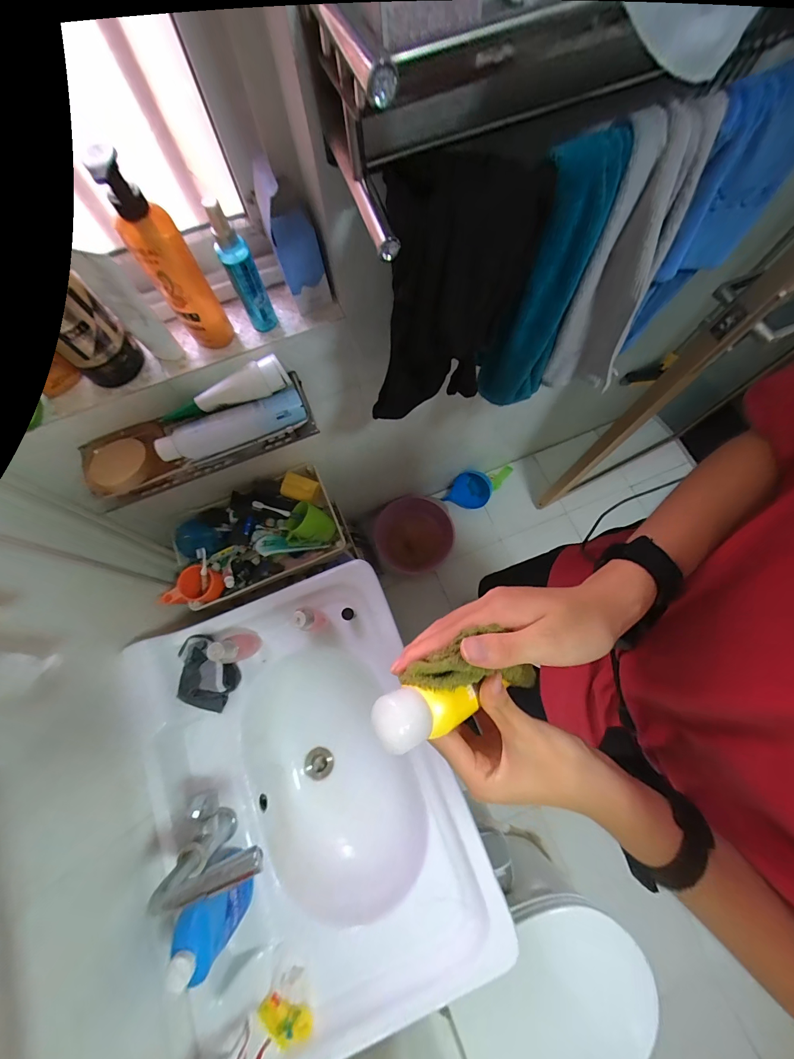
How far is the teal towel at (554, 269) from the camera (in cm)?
54.6
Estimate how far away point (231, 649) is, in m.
0.643
